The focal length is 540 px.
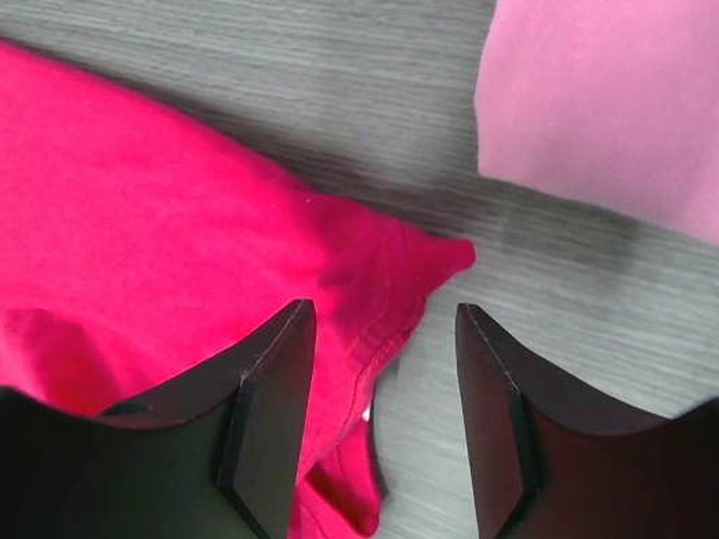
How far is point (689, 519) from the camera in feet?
0.128

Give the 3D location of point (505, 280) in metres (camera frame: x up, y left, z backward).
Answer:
(-0.003, -0.046, -0.167)

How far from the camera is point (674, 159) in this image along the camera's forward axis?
0.112m

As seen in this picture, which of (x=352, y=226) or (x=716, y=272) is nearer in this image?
(x=716, y=272)

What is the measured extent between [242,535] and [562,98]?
0.106 meters

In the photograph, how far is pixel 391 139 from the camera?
0.541 ft

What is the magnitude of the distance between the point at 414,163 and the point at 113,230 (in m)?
0.137

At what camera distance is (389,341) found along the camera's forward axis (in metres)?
0.172

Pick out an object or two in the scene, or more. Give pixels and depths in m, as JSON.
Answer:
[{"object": "light pink cloth t-shirt", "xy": [667, 68], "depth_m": 0.105}]

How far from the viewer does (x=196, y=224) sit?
0.207 meters

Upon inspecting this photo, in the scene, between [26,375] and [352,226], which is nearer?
[352,226]

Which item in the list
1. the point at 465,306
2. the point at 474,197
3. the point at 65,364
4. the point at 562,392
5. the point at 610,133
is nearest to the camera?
the point at 562,392

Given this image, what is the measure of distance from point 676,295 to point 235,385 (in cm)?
12.4

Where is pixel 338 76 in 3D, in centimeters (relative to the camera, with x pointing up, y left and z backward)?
(5.9, 0.6, -16.4)

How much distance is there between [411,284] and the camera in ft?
0.522

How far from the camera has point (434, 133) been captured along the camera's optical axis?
15.8 centimetres

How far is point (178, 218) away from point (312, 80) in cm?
7.9

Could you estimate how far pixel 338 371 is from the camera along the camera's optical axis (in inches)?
7.16
